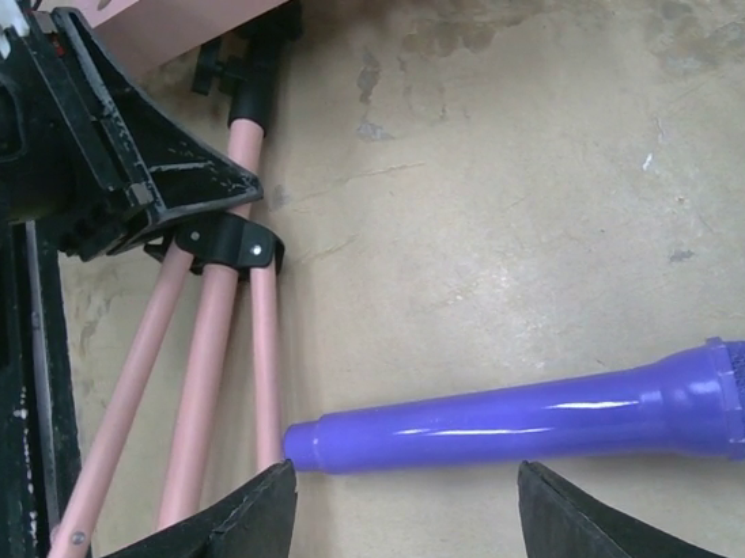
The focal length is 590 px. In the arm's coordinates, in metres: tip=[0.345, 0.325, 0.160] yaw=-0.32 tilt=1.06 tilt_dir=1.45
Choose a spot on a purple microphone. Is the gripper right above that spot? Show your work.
Purple microphone: at (723, 401)
Spot straight below the gripper: (508, 494)
Error right in the image ≈ 0.090 m
Error up in the image ≈ 0.031 m
Image right, in the arm's axes = (cos(yaw), sin(yaw)) = (cos(-0.32), sin(-0.32)) = (0.949, -0.315)
Image up, in the arm's axes = (-sin(yaw), cos(yaw)) = (0.315, 0.949)
Move = error right × image right + error up × image up = 0.090 × (0.949, -0.315) + 0.031 × (0.315, 0.949) = (0.095, 0.001) m
Target = tip + move = (0.345, 0.325) + (0.095, 0.001) = (0.440, 0.326) m
Length of the move = √(0.095² + 0.001²) = 0.095 m
Lined up (within 0.02 m)? 0.095 ≥ 0.02, so no
